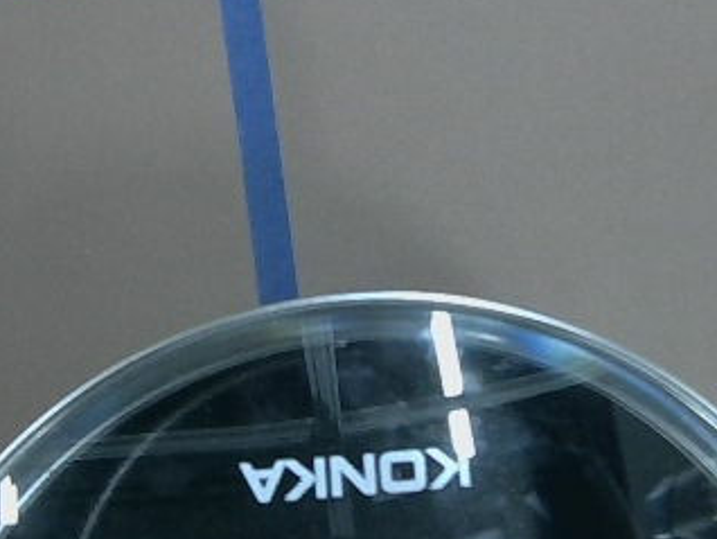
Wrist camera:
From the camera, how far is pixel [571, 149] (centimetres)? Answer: 27 centimetres or so.
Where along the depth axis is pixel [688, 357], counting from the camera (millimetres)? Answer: Roughly 270 millimetres.
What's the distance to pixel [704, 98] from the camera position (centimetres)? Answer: About 27 centimetres.
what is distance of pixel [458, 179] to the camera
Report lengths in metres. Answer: Close to 0.27 metres.
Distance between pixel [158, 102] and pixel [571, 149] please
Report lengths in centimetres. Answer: They're about 11 centimetres apart.
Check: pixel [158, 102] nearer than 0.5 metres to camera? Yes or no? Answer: yes
